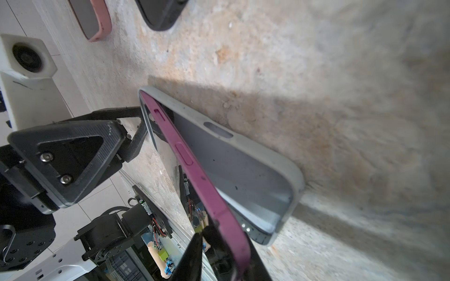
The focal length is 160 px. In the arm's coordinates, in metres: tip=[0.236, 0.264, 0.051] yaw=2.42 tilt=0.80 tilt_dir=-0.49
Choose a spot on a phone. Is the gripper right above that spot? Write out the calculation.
Phone: pixel (91, 13)
Spot straight below the gripper: (251, 202)
Error right in the picture ≈ -0.173 m
Error up in the picture ≈ 0.106 m
Picture right, in the arm's axes = (cos(yaw), sin(yaw)) = (cos(2.42), sin(2.42)) = (-0.751, 0.661)
Picture up, in the arm's axes = (-sin(yaw), cos(yaw)) = (-0.661, -0.751)
Move = error right · picture right + error up · picture up = -0.173 · (-0.751, 0.661) + 0.106 · (-0.661, -0.751) = (0.060, -0.194) m
Goal = tip + move = (0.236, 0.264) + (0.060, -0.194) = (0.296, 0.070) m
Length of the move = √(0.060² + (-0.194)²) = 0.203 m
Lined up (within 0.02 m)? 0.203 ≥ 0.02, so no
